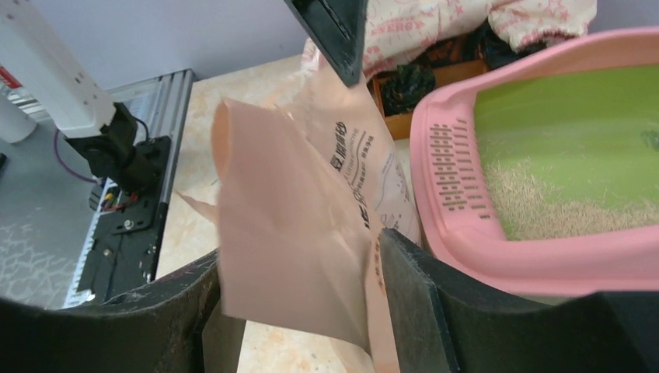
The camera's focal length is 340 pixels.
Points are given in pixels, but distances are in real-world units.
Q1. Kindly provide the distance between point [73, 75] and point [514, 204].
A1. 0.567 metres

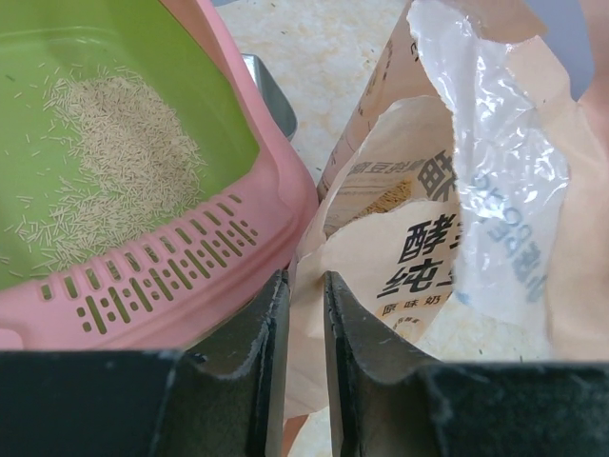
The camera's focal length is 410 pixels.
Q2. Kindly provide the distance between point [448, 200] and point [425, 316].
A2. 0.069 metres

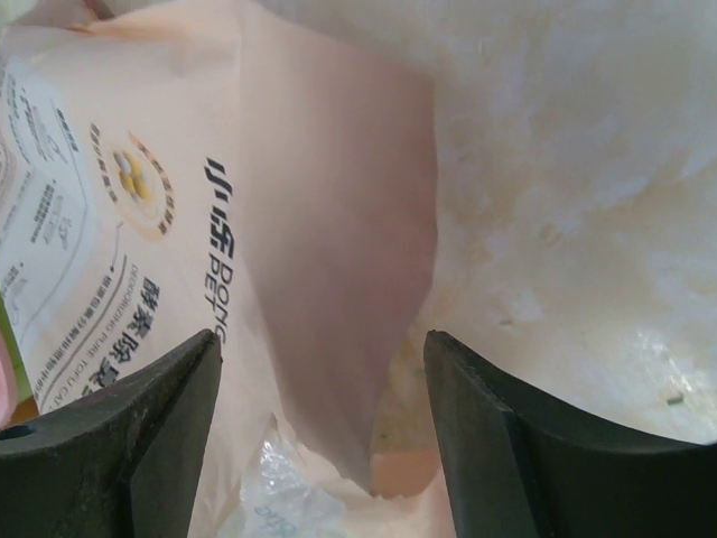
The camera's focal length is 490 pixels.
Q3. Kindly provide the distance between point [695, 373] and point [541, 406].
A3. 0.113 metres

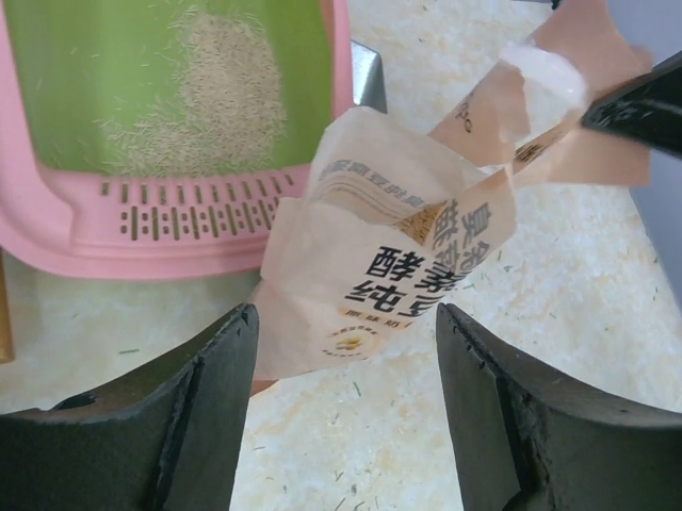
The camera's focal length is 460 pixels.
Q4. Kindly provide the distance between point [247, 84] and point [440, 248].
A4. 0.330 metres

